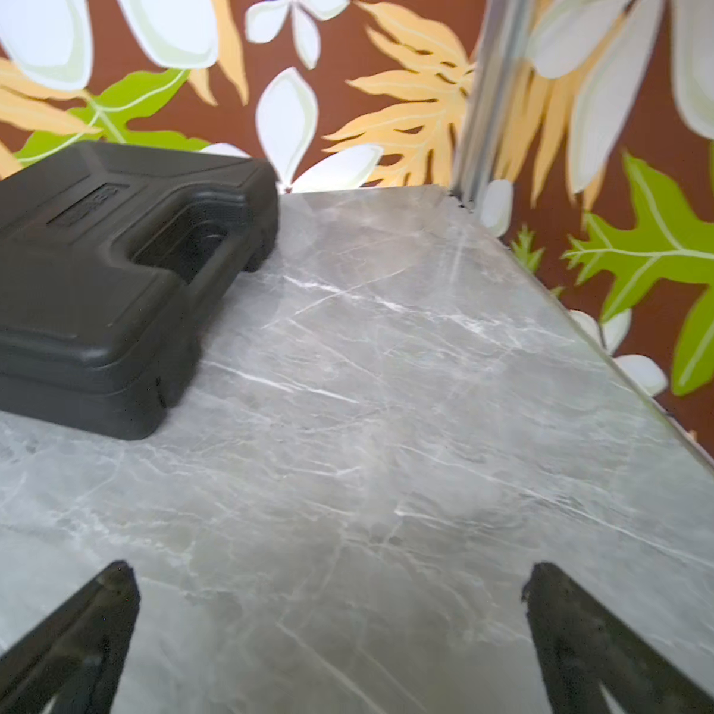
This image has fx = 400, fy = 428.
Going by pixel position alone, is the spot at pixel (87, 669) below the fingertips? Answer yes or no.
Yes.
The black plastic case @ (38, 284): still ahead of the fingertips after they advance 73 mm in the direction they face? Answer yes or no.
yes
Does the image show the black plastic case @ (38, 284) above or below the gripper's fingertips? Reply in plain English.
The black plastic case @ (38, 284) appears above the gripper's fingertips in the image.
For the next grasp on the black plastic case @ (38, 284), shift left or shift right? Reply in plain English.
With respect to the fingers, the black plastic case @ (38, 284) is located on the left.
